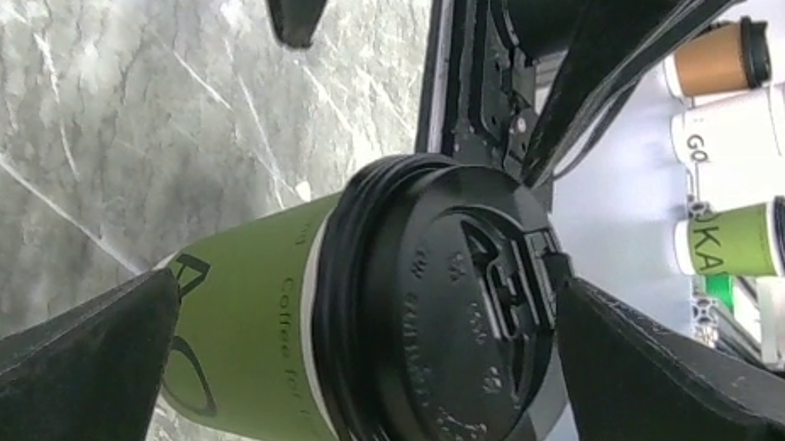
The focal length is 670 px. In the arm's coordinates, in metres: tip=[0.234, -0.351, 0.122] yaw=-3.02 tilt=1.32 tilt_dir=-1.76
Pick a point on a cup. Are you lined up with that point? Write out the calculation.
Cup: pixel (367, 326)
Where the gripper would land if lowered vertically: (363, 289)
Error right in the picture ≈ -0.001 m
Error up in the picture ≈ -0.009 m
Picture right, in the arm's axes = (cos(yaw), sin(yaw)) = (cos(-3.02), sin(-3.02)) = (-0.993, -0.121)
Picture up, in the arm's axes = (-sin(yaw), cos(yaw)) = (0.121, -0.993)
Move = error right × picture right + error up × picture up = -0.001 × (-0.993, -0.121) + (-0.009) × (0.121, -0.993) = (0.000, 0.009) m
New position = tip + move = (0.234, -0.351) + (0.000, 0.009) = (0.234, -0.342) m
Length of the move = √(0.000² + 0.009²) = 0.009 m
Lined up (within 0.02 m)? 0.009 < 0.02, so yes
